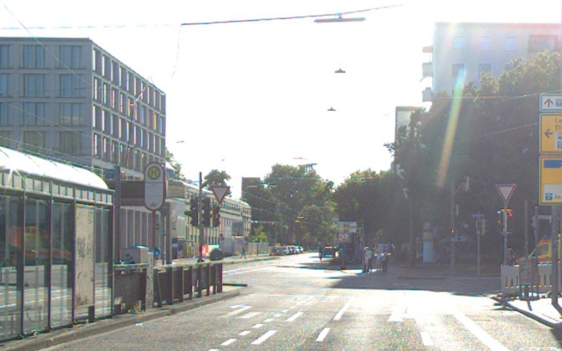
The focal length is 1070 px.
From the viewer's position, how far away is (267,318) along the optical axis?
24.3 m

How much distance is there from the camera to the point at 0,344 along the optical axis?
1625 centimetres

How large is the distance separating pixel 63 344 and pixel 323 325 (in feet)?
20.7

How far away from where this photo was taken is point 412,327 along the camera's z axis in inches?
847

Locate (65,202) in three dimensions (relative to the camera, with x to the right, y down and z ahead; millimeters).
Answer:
(-3821, 469, 19939)

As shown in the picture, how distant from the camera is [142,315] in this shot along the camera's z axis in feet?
77.0

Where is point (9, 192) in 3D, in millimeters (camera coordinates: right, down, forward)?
(-4606, 304, 19202)

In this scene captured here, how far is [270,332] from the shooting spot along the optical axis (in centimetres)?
2023

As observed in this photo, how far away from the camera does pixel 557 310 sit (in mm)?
25811

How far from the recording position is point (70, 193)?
20227 mm

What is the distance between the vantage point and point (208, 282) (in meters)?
35.0

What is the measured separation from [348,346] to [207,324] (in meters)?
5.32

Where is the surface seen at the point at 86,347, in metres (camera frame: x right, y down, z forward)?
(-2.99, 2.54, 16.97)

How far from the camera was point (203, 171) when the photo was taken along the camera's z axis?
43.7m
